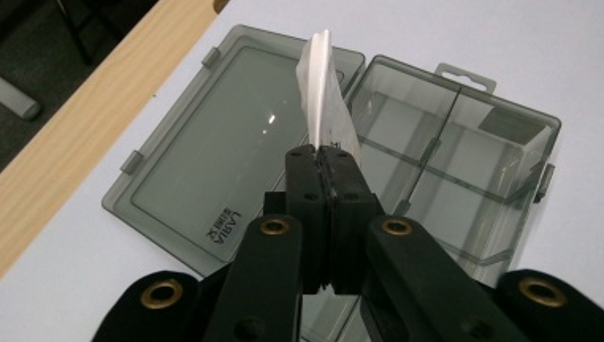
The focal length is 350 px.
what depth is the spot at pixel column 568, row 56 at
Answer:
285 millimetres
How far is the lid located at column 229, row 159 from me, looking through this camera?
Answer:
271 millimetres
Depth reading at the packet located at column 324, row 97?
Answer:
125 millimetres
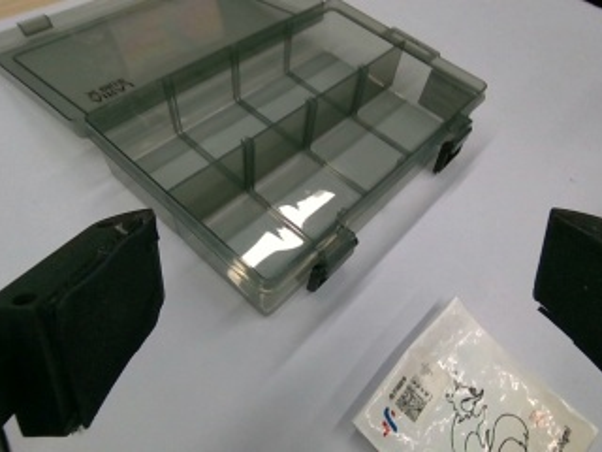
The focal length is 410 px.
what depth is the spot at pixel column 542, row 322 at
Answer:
205 millimetres
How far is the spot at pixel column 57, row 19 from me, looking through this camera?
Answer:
300 millimetres
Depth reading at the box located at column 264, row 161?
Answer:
229 millimetres
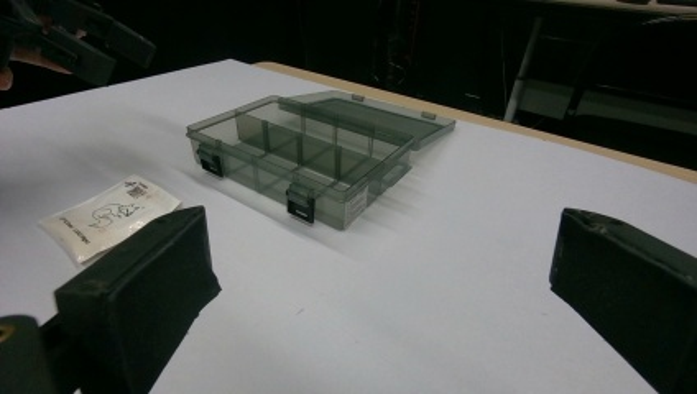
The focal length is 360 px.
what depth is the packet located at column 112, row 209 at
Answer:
312 millimetres
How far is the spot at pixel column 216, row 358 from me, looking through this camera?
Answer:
203 millimetres
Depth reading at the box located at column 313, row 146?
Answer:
356 millimetres
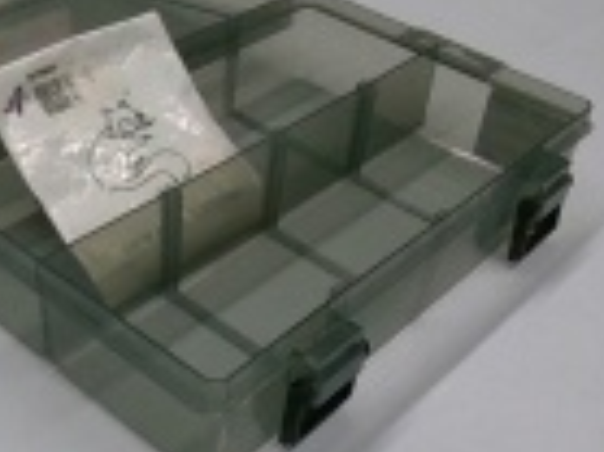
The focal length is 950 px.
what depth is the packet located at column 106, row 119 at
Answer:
311 millimetres
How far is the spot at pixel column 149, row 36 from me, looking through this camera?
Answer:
332 millimetres
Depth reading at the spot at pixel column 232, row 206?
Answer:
305 millimetres
